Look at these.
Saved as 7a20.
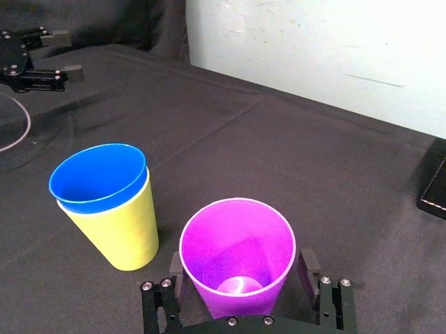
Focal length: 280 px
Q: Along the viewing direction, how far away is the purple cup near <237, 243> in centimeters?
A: 19.7
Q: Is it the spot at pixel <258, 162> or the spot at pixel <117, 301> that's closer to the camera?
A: spot at pixel <117, 301>
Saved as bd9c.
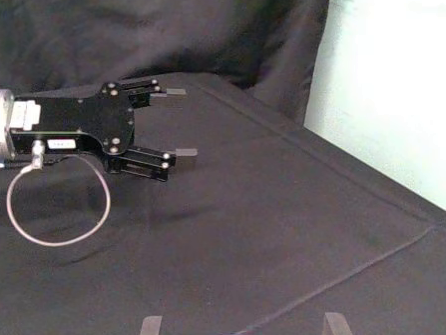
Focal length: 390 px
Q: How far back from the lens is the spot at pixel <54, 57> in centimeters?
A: 70.8
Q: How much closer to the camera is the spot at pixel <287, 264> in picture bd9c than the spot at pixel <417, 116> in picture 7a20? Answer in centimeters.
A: 22.6
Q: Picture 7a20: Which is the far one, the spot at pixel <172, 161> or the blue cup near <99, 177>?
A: spot at pixel <172, 161>
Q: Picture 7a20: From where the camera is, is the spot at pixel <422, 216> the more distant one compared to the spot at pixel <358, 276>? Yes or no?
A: Yes
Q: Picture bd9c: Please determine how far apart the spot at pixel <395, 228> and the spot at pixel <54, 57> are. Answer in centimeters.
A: 62.1
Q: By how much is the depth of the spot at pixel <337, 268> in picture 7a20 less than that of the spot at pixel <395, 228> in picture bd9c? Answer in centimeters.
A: 19.8
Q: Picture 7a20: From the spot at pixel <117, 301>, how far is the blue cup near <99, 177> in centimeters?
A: 9.7
